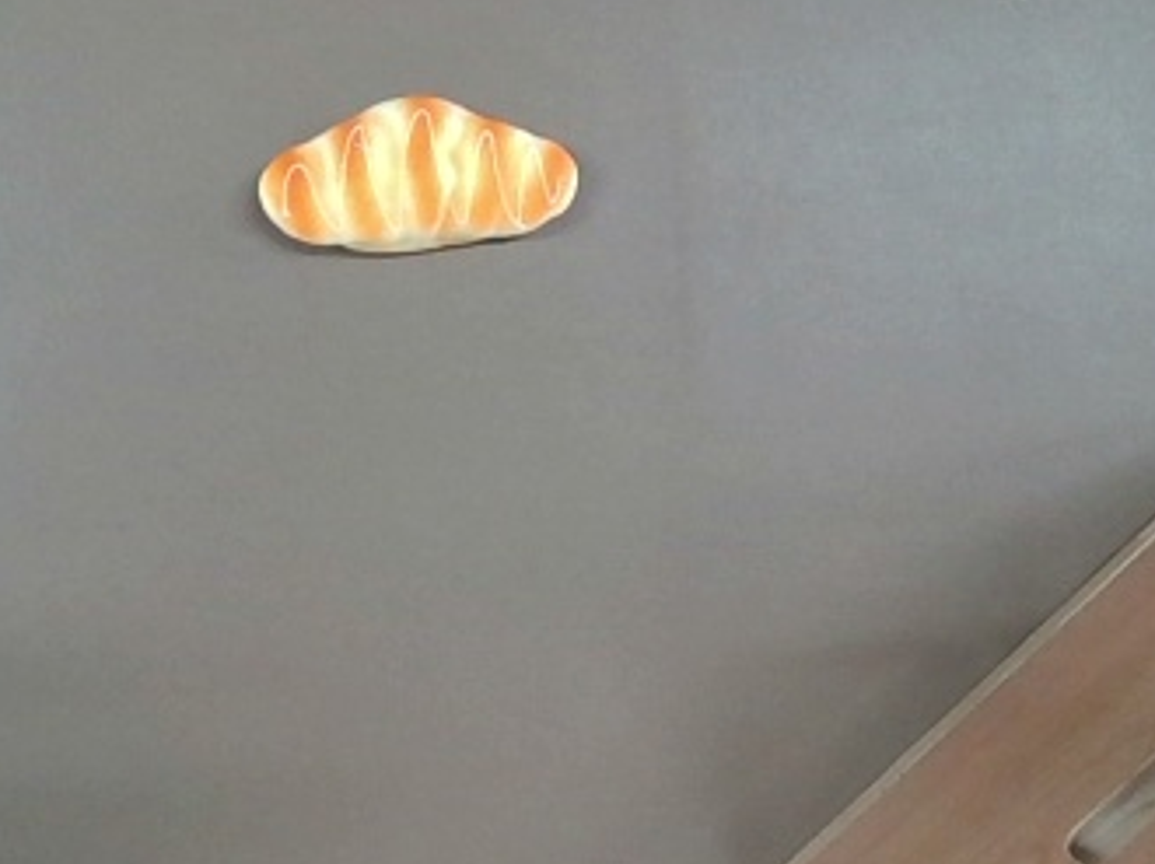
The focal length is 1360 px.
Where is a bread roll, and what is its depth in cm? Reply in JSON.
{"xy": [418, 173], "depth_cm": 56.3}
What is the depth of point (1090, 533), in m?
0.611
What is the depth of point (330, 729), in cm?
61.2
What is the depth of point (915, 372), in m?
0.605
